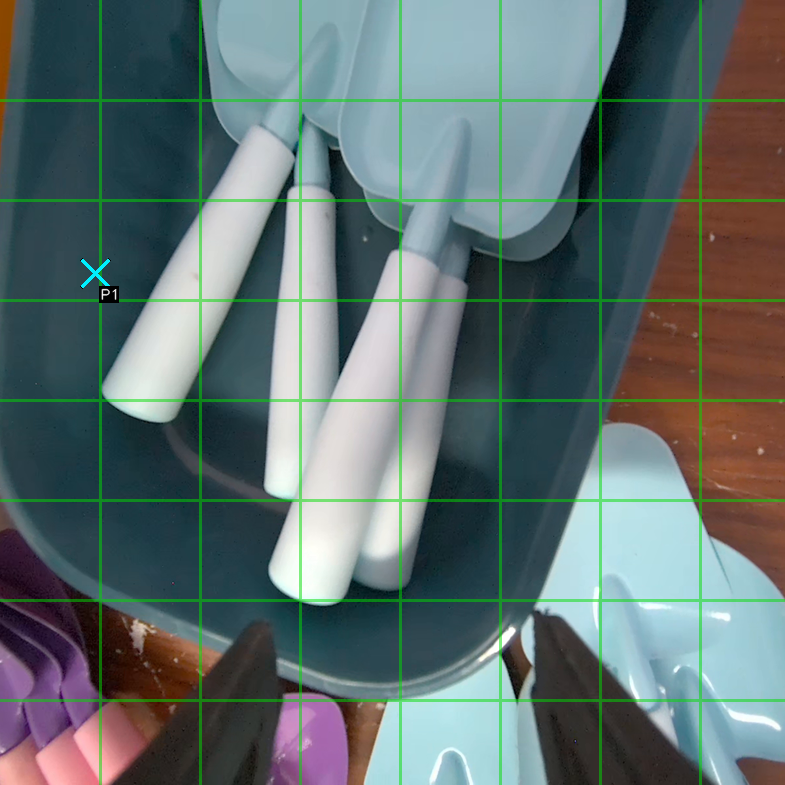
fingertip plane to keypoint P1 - 9.3 cm
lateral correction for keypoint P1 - 10.4 cm left
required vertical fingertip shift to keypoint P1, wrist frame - 5.4 cm up
